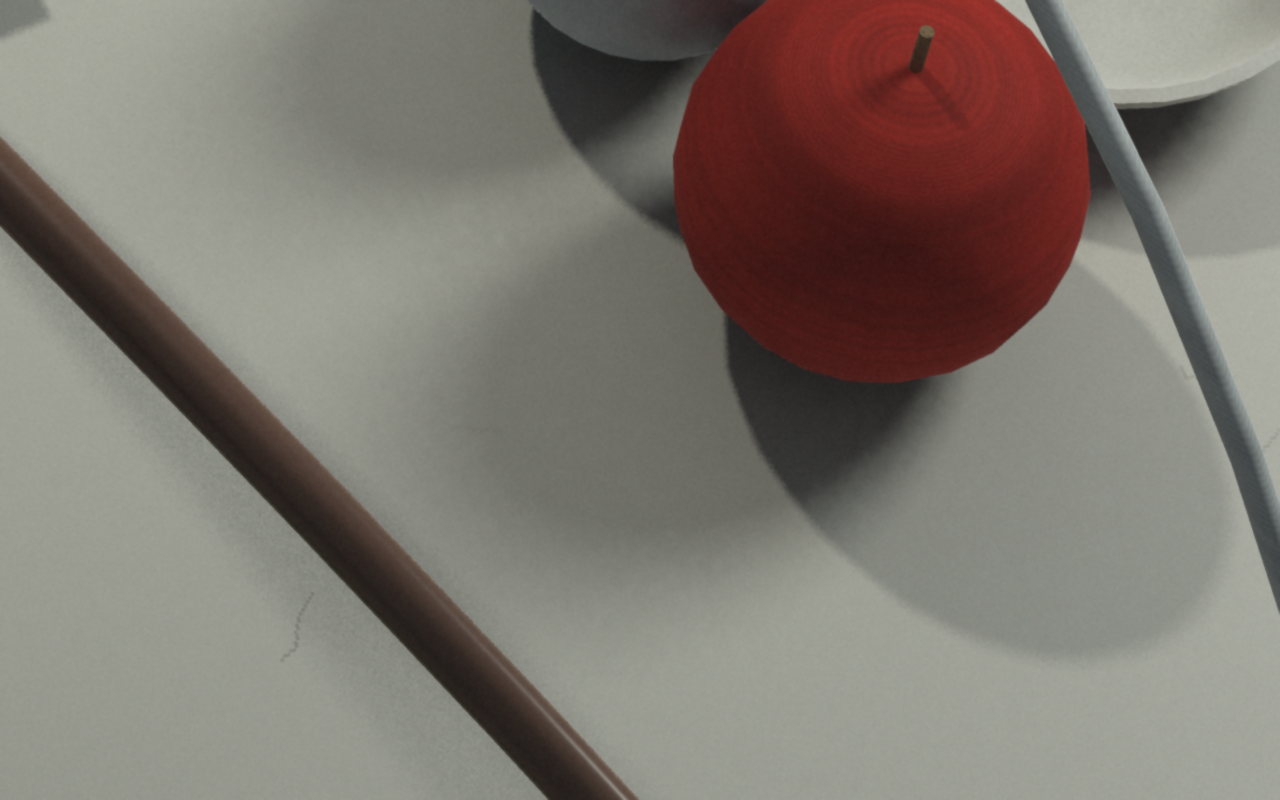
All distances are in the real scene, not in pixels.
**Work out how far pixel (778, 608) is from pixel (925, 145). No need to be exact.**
approximately 0.08 meters

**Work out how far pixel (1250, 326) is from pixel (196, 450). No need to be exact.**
approximately 0.19 meters

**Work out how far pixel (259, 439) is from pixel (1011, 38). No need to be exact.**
approximately 0.27 meters

